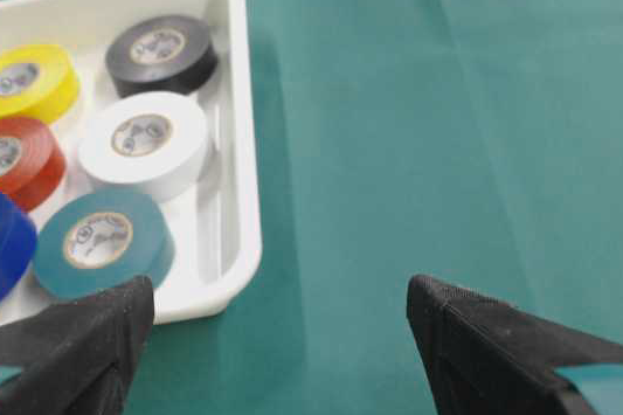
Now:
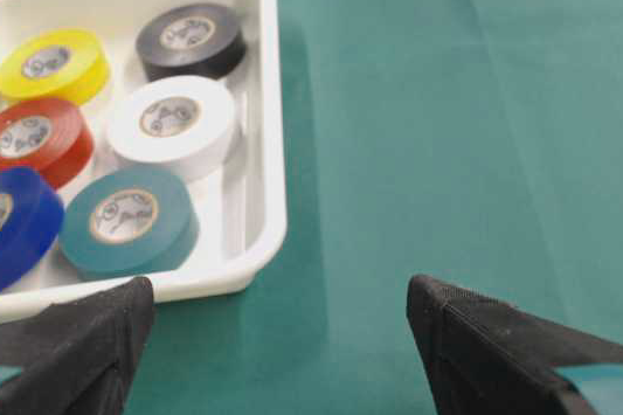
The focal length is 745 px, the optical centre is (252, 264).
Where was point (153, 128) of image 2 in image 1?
[125, 146]
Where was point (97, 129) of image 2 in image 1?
[69, 148]
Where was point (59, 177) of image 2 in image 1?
[30, 200]
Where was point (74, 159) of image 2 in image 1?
[46, 181]
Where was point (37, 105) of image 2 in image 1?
[7, 125]
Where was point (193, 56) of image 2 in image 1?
[164, 71]
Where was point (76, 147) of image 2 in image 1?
[48, 168]
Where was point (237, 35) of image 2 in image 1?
[208, 47]
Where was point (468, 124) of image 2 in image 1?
[441, 135]
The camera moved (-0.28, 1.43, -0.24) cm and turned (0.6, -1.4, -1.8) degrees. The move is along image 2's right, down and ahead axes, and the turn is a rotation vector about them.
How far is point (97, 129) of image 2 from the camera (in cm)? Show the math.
Same point in image 1: (69, 148)
Lens distortion: small
Without the rotation = (69, 148) rotated by (-0.6, 1.4, 1.8) degrees = (92, 151)
Shift in y = 151 - 129 = 22 px
Pixels from centre = 151 - 264 = -113 px
Depth = (focal length × move down - pixels from centre × move ahead) / shift = (745 × 1.43 - (-113) × (-0.24)) / 22 = (1065.35 - 27.12) / 22 = 1038.23 / 22 = 47.2 cm
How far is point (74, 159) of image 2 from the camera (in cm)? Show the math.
Same point in image 1: (46, 181)
Lens distortion: small
Without the rotation = (46, 181) rotated by (-0.6, 1.4, 1.8) degrees = (68, 183)
Shift in y = 183 - 159 = 24 px
Pixels from centre = 183 - 264 = -81 px
Depth = (focal length × move down - pixels from centre × move ahead) / shift = (745 × 1.43 - (-81) × (-0.24)) / 24 = (1065.35 - 19.44) / 24 = 1045.91 / 24 = 43.6 cm
